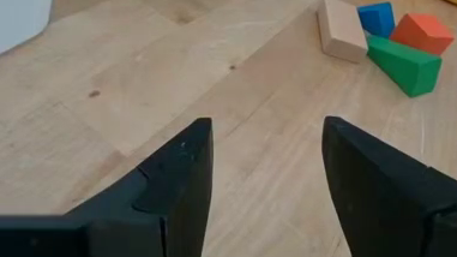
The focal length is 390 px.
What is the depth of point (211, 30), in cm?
25.7
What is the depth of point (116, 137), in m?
0.175
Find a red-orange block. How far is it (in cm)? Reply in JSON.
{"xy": [421, 31], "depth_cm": 29.0}
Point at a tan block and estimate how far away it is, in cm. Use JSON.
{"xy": [343, 40], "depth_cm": 27.3}
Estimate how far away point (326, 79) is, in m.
0.255
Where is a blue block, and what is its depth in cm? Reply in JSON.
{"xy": [376, 15], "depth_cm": 31.7}
